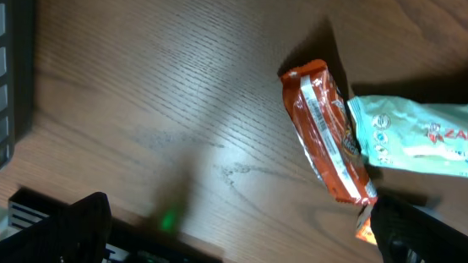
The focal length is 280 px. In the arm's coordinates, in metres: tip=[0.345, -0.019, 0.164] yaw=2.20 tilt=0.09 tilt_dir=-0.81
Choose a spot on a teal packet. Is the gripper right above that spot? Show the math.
Teal packet: pixel (426, 139)
Spot straight below the gripper: (255, 61)
Error right in the picture ≈ 0.140 m
Error up in the picture ≈ -0.044 m
Picture right, in the arm's axes = (cos(yaw), sin(yaw)) = (cos(2.20), sin(2.20)) = (-0.589, 0.808)
Picture up, in the arm's axes = (-sin(yaw), cos(yaw)) = (-0.808, -0.589)
Move = error right * picture right + error up * picture up = 0.140 * (-0.589, 0.808) + (-0.044) * (-0.808, -0.589) = (-0.047, 0.139) m
New position = tip + move = (0.345, -0.019) + (-0.047, 0.139) = (0.298, 0.120) m
Distance to move = sqrt((-0.047)^2 + 0.139^2) = 0.147 m
Lined up (within 0.02 m)? 0.147 >= 0.02, so no
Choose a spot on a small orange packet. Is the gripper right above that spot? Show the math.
Small orange packet: pixel (311, 97)
Spot straight below the gripper: (255, 61)
Error right in the picture ≈ 0.049 m
Error up in the picture ≈ -0.021 m
Picture right, in the arm's axes = (cos(yaw), sin(yaw)) = (cos(2.20), sin(2.20)) = (-0.589, 0.808)
Picture up, in the arm's axes = (-sin(yaw), cos(yaw)) = (-0.808, -0.589)
Move = error right * picture right + error up * picture up = 0.049 * (-0.589, 0.808) + (-0.021) * (-0.808, -0.589) = (-0.012, 0.052) m
New position = tip + move = (0.345, -0.019) + (-0.012, 0.052) = (0.333, 0.033) m
Distance to move = sqrt((-0.012)^2 + 0.052^2) = 0.053 m
Lined up (within 0.02 m)? 0.053 >= 0.02, so no
